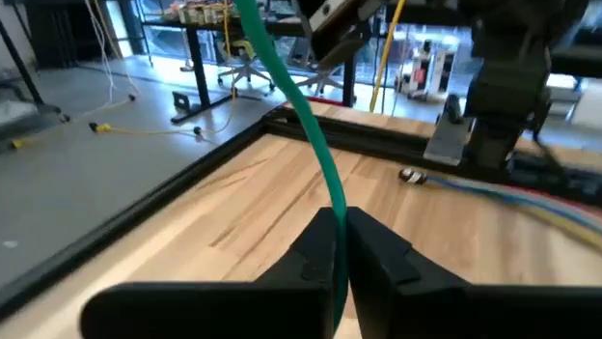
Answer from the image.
**Question:** Quick one: depth of the point at x=60, y=245?
**Answer:** The depth at the point at x=60, y=245 is 1.49 meters.

**Question:** Estimate depth: the point at x=177, y=188.
**Answer:** The distance between the lens and the point at x=177, y=188 is 0.42 meters.

**Question:** What's the distance between the point at x=60, y=245 and the point at x=183, y=155?
**Answer:** Between the point at x=60, y=245 and the point at x=183, y=155, the distance is 0.92 meters.

**Question:** What's the distance to the point at x=63, y=156 from the camera position?
**Answer:** From the look of it, the point at x=63, y=156 is 2.22 meters from the camera.

